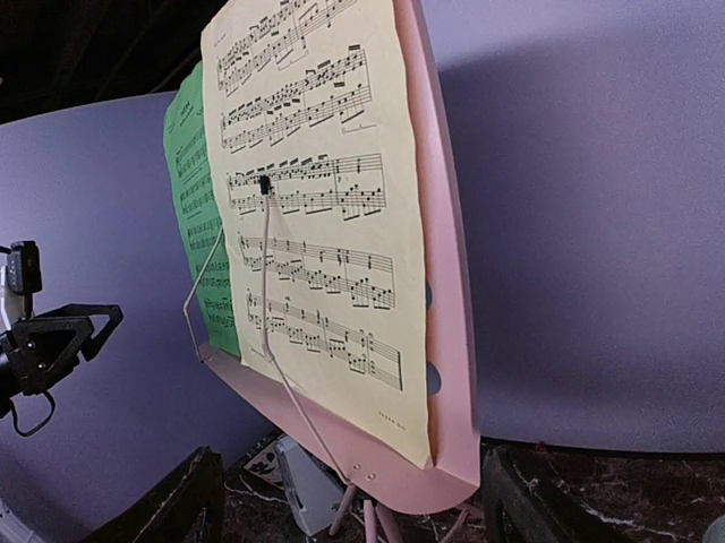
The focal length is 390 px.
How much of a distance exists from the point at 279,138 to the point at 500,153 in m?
0.442

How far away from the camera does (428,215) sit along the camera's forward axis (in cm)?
16.0

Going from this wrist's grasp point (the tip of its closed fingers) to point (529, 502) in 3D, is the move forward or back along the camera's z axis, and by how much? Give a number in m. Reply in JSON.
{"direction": "back", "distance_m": 0.026}

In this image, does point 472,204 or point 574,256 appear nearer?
point 574,256

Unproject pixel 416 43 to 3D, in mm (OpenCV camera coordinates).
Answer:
(26, -94, 138)

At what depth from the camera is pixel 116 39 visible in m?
2.419

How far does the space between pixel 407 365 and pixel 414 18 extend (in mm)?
161

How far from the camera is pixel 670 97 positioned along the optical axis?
1.210 ft

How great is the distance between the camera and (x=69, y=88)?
2764 mm

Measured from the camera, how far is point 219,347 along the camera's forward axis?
1.462 feet

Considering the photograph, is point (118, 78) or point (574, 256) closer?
point (574, 256)

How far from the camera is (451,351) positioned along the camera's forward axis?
0.557 feet

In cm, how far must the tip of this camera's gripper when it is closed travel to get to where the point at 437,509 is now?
10.6

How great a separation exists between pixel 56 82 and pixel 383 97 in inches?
157.54

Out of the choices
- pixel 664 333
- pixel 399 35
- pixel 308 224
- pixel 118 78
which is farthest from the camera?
pixel 118 78

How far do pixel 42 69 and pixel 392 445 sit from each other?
3.839m

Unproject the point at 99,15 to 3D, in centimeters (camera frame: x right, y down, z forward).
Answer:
(-189.8, -193.1, 203.3)

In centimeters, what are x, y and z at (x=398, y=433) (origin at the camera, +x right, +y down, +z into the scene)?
(2.6, 9.3, 20.9)

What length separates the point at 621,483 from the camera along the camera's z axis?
0.495 metres

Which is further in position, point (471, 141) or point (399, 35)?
point (471, 141)

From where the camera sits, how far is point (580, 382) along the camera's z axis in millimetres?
593

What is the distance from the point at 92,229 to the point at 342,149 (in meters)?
0.745

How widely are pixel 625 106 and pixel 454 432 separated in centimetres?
51.5

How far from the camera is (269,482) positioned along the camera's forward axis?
0.771 m

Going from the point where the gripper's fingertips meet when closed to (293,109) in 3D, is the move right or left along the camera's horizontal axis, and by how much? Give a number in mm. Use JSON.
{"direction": "left", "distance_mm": 34}

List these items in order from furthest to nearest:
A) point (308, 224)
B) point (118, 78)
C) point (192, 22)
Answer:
1. point (118, 78)
2. point (192, 22)
3. point (308, 224)

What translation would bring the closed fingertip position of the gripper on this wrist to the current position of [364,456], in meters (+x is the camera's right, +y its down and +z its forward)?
(0.007, 0.060, 0.125)
